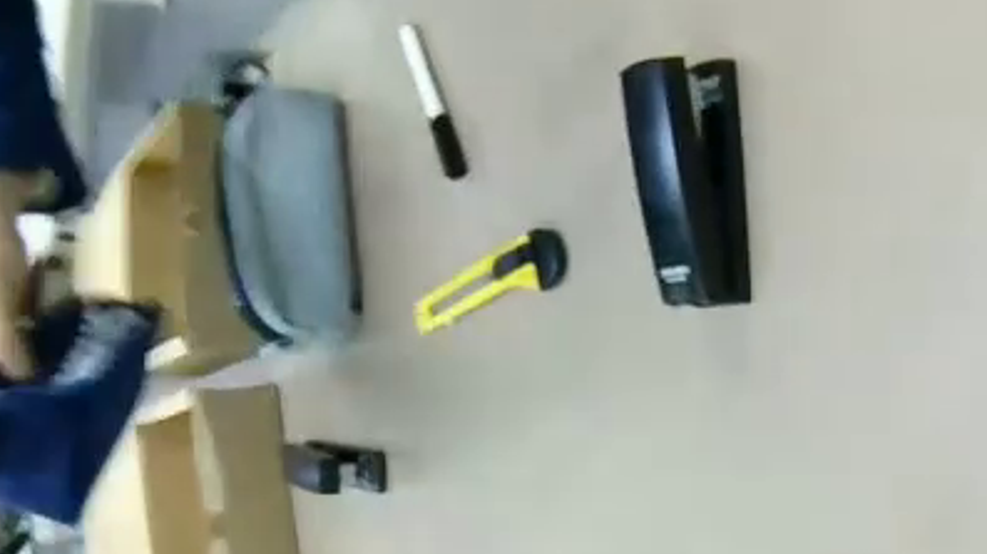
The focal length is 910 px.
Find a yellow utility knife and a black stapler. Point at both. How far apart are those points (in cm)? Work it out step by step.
Yellow utility knife: at (528, 262), depth ~ 53.0 cm
Black stapler: at (684, 113), depth ~ 39.4 cm
Gap in the image plane ~ 8.8 cm
Depth gap = 53.0 - 39.4 = 13.6 cm
Total distance = sqrt(gap in the image plane**2 + depth gap**2) = sqrt(8.8**2 + 13.6**2) = 16.2 cm
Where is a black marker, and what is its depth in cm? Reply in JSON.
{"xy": [446, 137], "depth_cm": 58.7}
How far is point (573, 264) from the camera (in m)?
0.513
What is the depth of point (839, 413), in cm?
38.7
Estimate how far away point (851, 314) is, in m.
0.380
